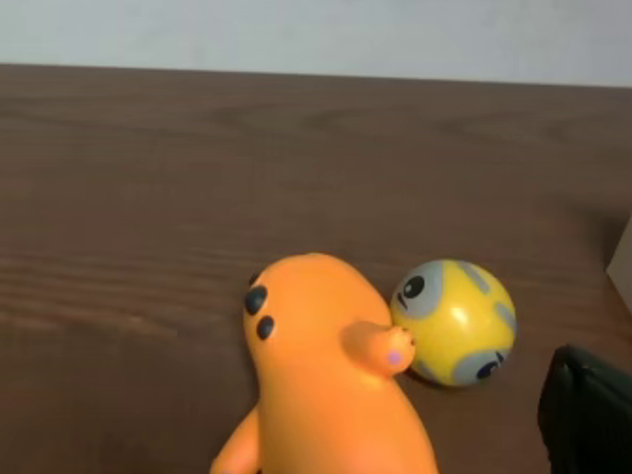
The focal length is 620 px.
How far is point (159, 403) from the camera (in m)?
0.284
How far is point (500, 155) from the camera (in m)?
0.487
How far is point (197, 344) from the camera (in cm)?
31.4
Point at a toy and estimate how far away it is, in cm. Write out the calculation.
Pixel: (453, 306)
Endpoints: (430, 261), (482, 378)
Size in pixels = sqrt((482 - 430)^2 + (378 - 261)^2) = 128 px
True size ≈ 5.8 cm
Depth = focal length * true size / size in pixels = 620 * 5.8 / 128 = 28.1 cm
